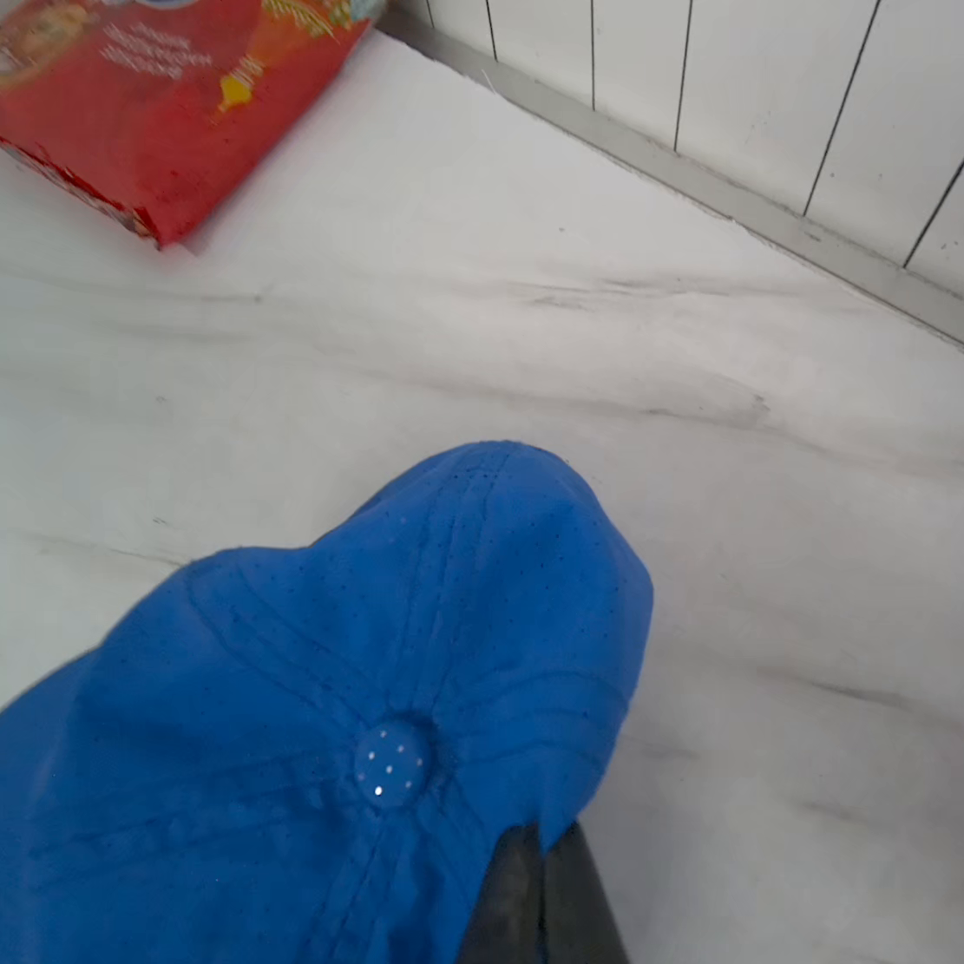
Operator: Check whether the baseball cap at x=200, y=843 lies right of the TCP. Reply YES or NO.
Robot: NO
